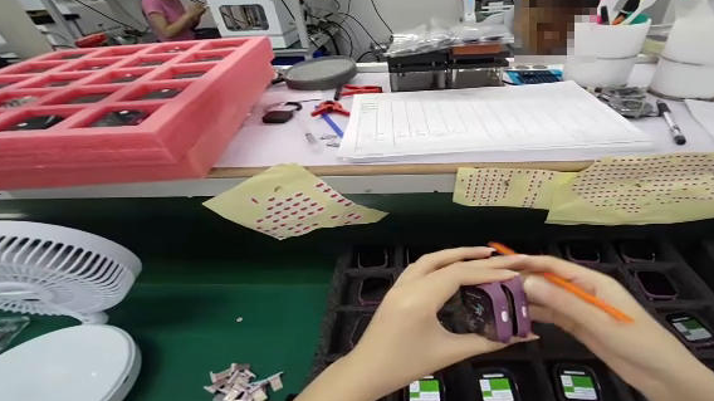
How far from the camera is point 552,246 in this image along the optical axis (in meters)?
0.514

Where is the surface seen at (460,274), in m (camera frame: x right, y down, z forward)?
(0.066, 0.062, 0.250)

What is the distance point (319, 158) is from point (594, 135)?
27.7 cm

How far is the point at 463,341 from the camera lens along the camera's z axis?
9.98 inches

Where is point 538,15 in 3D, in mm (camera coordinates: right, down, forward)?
(433, -588, 879)

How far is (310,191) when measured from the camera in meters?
0.420

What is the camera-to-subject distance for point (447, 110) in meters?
0.457

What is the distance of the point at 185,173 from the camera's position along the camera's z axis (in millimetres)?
387

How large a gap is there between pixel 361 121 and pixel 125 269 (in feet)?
1.070

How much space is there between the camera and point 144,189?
0.460m

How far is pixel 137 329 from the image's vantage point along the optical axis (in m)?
0.538

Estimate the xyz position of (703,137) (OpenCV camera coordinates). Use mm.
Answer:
(337, -81, 343)

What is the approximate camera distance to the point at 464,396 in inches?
14.37

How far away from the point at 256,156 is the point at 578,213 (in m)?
0.339

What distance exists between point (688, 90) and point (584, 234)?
0.273 m

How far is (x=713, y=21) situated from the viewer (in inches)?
14.61
